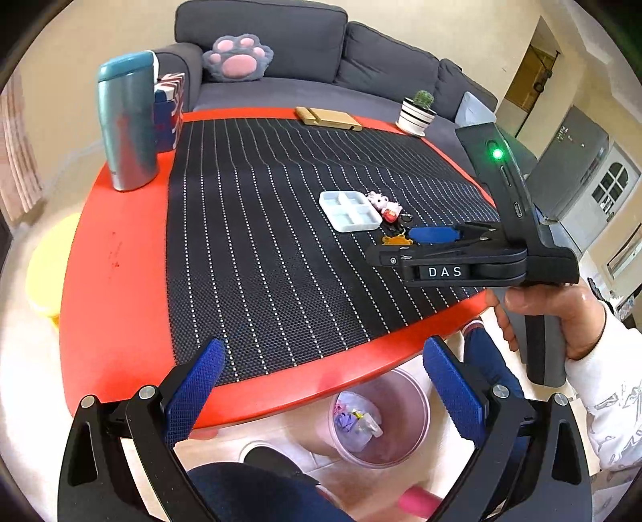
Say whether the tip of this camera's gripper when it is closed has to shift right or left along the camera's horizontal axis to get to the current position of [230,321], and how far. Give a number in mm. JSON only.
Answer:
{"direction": "left", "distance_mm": 66}

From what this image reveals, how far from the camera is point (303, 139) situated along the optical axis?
0.366 m

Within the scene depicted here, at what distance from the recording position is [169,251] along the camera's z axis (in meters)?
0.184

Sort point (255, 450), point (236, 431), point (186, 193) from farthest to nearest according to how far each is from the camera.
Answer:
point (236, 431) → point (255, 450) → point (186, 193)

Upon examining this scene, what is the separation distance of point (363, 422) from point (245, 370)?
509 millimetres

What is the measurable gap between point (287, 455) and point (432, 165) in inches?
29.25

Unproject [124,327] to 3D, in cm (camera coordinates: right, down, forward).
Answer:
(-14.7, 4.1, 13.6)

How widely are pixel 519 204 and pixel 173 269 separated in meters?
0.250

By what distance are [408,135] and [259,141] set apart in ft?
1.390

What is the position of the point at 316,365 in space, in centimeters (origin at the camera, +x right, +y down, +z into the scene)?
(-0.5, 6.5, 16.3)

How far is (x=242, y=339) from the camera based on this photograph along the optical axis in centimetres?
16.0

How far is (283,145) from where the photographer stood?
0.338 m

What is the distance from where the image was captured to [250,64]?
66.4 cm

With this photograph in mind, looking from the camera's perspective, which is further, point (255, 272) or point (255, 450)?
point (255, 450)

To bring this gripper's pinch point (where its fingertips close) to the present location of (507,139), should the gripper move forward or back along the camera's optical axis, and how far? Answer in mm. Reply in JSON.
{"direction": "back", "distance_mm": 31}

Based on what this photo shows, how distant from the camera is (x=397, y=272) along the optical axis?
23.4cm

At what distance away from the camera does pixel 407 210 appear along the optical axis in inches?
12.24

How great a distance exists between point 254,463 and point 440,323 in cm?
49.3

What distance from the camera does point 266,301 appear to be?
18.3cm

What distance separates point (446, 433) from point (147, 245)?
84.3 cm

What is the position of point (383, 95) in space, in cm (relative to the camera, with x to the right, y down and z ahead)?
(32.4, -94.7, 105.0)

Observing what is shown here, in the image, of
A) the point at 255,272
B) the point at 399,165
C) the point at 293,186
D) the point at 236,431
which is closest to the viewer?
the point at 255,272

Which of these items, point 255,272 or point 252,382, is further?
point 255,272

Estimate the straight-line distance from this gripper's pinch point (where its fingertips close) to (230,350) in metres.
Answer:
0.069

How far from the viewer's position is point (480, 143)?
111 mm

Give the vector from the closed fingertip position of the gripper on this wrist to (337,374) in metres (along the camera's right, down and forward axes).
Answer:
(0.010, 0.036, 0.032)

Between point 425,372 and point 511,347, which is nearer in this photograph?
point 511,347
